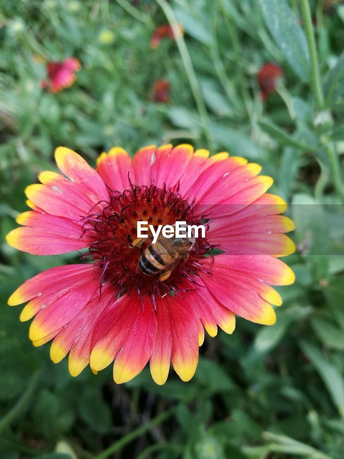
Prompt: does the camera sit more than 8 in from the honey bee at (165, 255)
Response: nope

Prompt: The flower head at (114, 257) and the honey bee at (165, 255): distance? Report lengths in inches. Number only.
Response: 0.6

Prompt: Distance of the pink petal at (247, 284) from the lens? Report lengths in inches. Number only.
Response: 3.9

Prompt: If you stretched a string from the pink petal at (247, 284) straight to the flower center disc at (125, 233), how long would it be? Report lengths in inches. Number only.
Response: 1.1

Prompt: Quick one: depth of the flower head at (114, 257)? Report lengths in inches. Number only.
Response: 4.2

Prompt: From the camera, how far is the point at (44, 240)? Report lengths in inches. Number only.
Response: 4.1

Prompt: Could you estimate how far the point at (273, 228) is from the camera? Report lengths in inches. Number only.
Response: 4.1

Prompt: Find the real distance, not the image one, between the point at (80, 309) and the point at (82, 223). Report lengths in inches. Number only.
Response: 0.8

